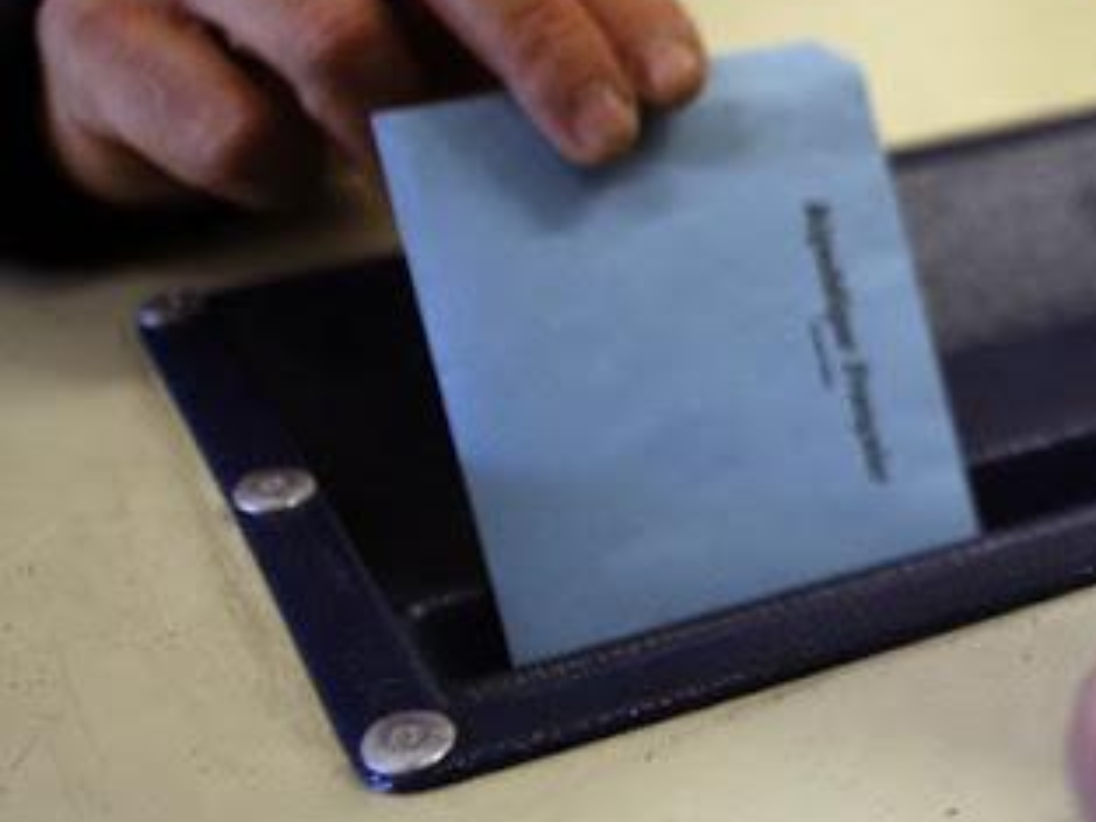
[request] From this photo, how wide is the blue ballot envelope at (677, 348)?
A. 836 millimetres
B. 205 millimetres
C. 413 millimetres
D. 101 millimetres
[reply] D.
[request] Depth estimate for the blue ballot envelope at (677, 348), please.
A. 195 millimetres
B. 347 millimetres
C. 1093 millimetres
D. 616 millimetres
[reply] D.
